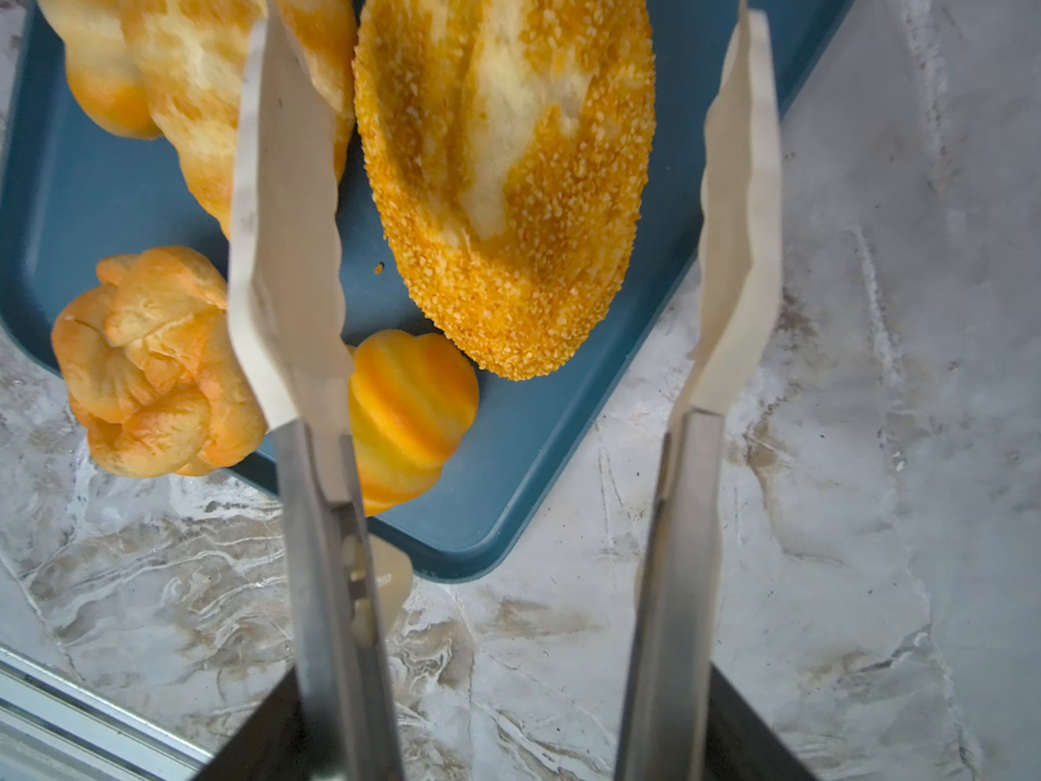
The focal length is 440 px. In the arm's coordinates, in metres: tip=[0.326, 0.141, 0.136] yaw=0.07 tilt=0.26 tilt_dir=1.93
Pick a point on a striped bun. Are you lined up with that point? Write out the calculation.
Striped bun: pixel (408, 405)
Spot straight below the gripper: (524, 444)
Offset right in the image: about -0.043 m
Offset up in the image: about 0.027 m
Image right, in the arm's axes = (cos(yaw), sin(yaw)) = (cos(0.07), sin(0.07)) = (0.998, 0.070)
Image up, in the arm's axes = (-sin(yaw), cos(yaw)) = (-0.070, 0.998)
Move = offset right * image right + offset up * image up = -0.043 * (0.998, 0.070) + 0.027 * (-0.070, 0.998) = (-0.045, 0.024) m
Goal = tip + move = (0.326, 0.141) + (-0.045, 0.024) = (0.281, 0.165) m
Length of the move = sqrt((-0.045)^2 + 0.024^2) = 0.051 m
Lined up (within 0.02 m)? 0.051 >= 0.02, so no
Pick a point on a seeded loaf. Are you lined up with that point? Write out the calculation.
Seeded loaf: pixel (509, 202)
Spot straight below the gripper: (524, 444)
Offset right in the image: about -0.003 m
Offset up in the image: about 0.088 m
Image right, in the arm's axes = (cos(yaw), sin(yaw)) = (cos(0.07), sin(0.07)) = (0.998, 0.070)
Image up, in the arm's axes = (-sin(yaw), cos(yaw)) = (-0.070, 0.998)
Move = offset right * image right + offset up * image up = -0.003 * (0.998, 0.070) + 0.088 * (-0.070, 0.998) = (-0.009, 0.088) m
Goal = tip + move = (0.326, 0.141) + (-0.009, 0.088) = (0.317, 0.229) m
Length of the move = sqrt((-0.009)^2 + 0.088^2) = 0.088 m
Lined up (within 0.02 m)? 0.088 >= 0.02, so no
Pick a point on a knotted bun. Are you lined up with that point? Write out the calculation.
Knotted bun: pixel (151, 365)
Spot straight below the gripper: (524, 444)
Offset right in the image: about -0.144 m
Offset up in the image: about 0.040 m
Image right, in the arm's axes = (cos(yaw), sin(yaw)) = (cos(0.07), sin(0.07)) = (0.998, 0.070)
Image up, in the arm's axes = (-sin(yaw), cos(yaw)) = (-0.070, 0.998)
Move = offset right * image right + offset up * image up = -0.144 * (0.998, 0.070) + 0.040 * (-0.070, 0.998) = (-0.147, 0.030) m
Goal = tip + move = (0.326, 0.141) + (-0.147, 0.030) = (0.179, 0.171) m
Length of the move = sqrt((-0.147)^2 + 0.030^2) = 0.150 m
Lined up (within 0.02 m)? 0.150 >= 0.02, so no
